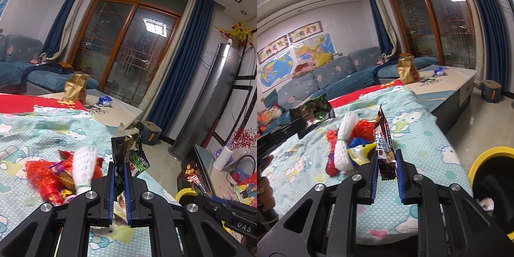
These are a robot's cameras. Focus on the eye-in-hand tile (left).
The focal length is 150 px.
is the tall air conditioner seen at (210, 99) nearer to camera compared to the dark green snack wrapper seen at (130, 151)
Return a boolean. false
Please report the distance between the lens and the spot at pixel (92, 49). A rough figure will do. 235 cm
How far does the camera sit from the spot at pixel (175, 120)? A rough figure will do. 219 cm
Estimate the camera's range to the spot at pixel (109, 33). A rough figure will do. 218 cm
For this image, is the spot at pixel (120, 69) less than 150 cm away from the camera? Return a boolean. false
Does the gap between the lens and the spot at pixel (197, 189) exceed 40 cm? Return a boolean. false
